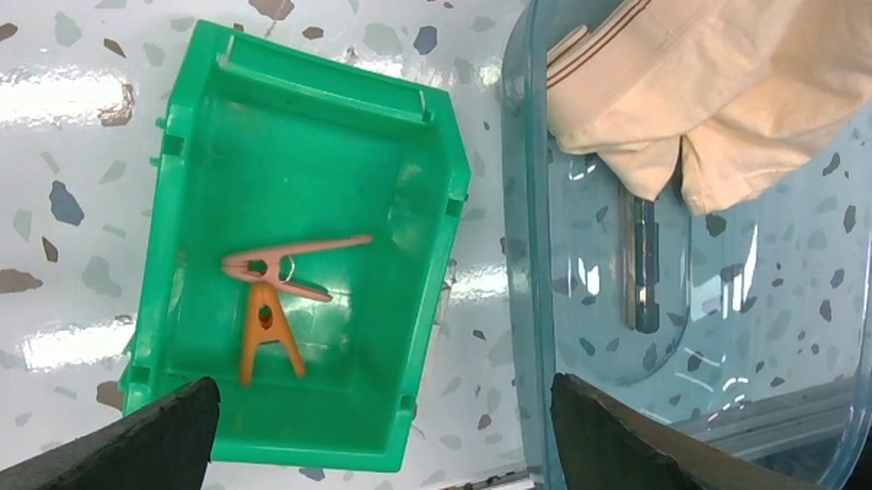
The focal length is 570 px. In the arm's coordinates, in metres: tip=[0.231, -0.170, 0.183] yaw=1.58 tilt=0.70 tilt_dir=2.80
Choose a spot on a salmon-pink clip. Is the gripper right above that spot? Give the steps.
Salmon-pink clip: pixel (270, 257)
Spot straight below the gripper: (311, 280)
Gap right in the image ≈ -0.022 m
Gap up in the image ≈ 0.015 m
Image right, in the arm's axes = (cos(yaw), sin(yaw)) = (cos(1.58), sin(1.58)) = (-0.009, 1.000)
Image up, in the arm's axes = (-sin(yaw), cos(yaw)) = (-1.000, -0.009)
Move = gap right × image right + gap up × image up = -0.022 × (-0.009, 1.000) + 0.015 × (-1.000, -0.009) = (-0.015, -0.022) m
New position = tip + move = (0.231, -0.170) + (-0.015, -0.022) = (0.216, -0.192) m
Length of the move = √((-0.015)² + (-0.022)²) = 0.027 m
Lined up (within 0.02 m)? 0.027 ≥ 0.02, so no
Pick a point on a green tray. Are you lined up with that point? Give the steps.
Green tray: pixel (289, 145)
Spot straight below the gripper: (311, 280)
Gap right in the image ≈ -0.009 m
Gap up in the image ≈ 0.071 m
Image right, in the arm's axes = (cos(yaw), sin(yaw)) = (cos(1.58), sin(1.58)) = (-0.009, 1.000)
Image up, in the arm's axes = (-sin(yaw), cos(yaw)) = (-1.000, -0.009)
Move = gap right × image right + gap up × image up = -0.009 × (-0.009, 1.000) + 0.071 × (-1.000, -0.009) = (-0.071, -0.010) m
New position = tip + move = (0.231, -0.170) + (-0.071, -0.010) = (0.160, -0.180) m
Length of the move = √((-0.071)² + (-0.010)²) = 0.072 m
Lined up (within 0.02 m)? 0.072 ≥ 0.02, so no
